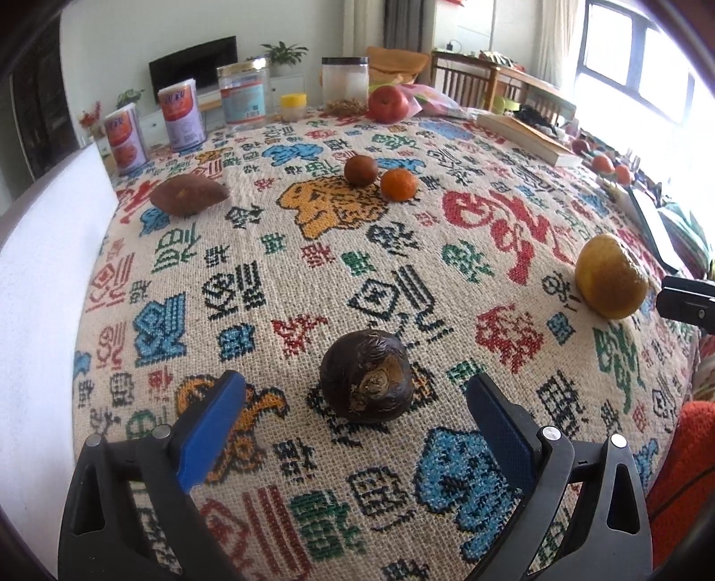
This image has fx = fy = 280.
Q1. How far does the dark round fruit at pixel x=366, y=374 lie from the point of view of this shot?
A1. approximately 10.3 centimeters

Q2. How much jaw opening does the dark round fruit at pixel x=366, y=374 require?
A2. approximately 3.8 centimeters

